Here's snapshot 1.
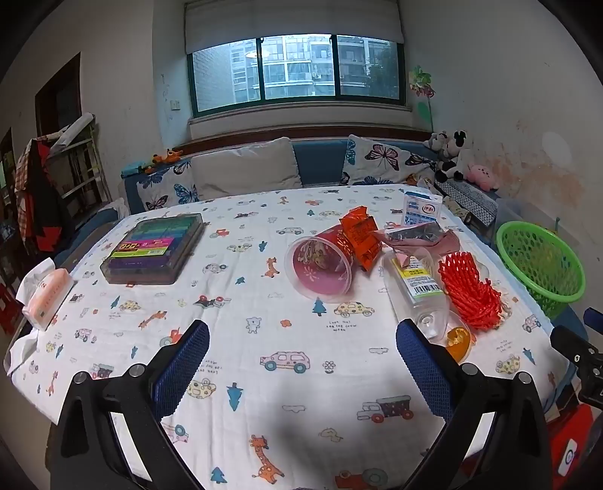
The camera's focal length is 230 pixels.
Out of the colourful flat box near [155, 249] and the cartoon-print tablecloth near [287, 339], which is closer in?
The cartoon-print tablecloth
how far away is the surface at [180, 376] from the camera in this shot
Approx. 7.4 centimetres
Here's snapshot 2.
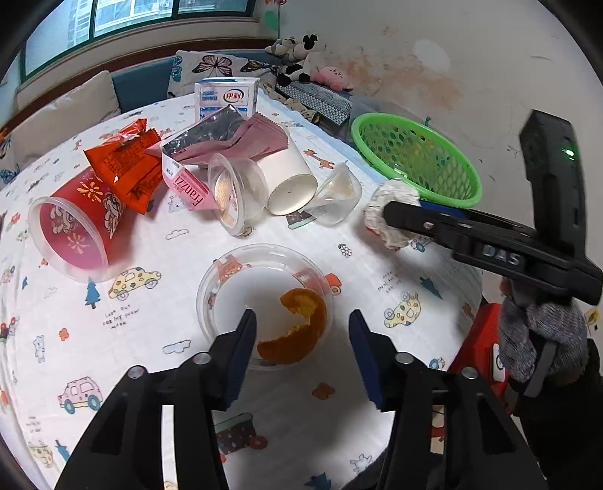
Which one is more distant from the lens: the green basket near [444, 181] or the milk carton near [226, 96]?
The green basket
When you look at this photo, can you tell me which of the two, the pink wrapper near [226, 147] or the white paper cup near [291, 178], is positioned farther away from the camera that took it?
The white paper cup
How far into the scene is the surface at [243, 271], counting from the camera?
Approx. 18.1 centimetres
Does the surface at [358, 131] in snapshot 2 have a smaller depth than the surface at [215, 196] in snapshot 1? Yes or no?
Yes
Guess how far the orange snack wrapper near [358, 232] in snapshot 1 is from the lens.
Approx. 32.7 centimetres
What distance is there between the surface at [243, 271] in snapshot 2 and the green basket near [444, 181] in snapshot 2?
Approx. 47.7 centimetres
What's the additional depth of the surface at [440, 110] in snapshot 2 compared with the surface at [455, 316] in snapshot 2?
Approx. 53.6 centimetres
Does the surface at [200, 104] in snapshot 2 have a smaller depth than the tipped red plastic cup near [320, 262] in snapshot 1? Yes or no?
Yes
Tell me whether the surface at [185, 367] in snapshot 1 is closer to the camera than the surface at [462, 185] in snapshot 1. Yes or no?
Yes
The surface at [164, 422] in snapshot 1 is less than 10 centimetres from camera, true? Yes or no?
No
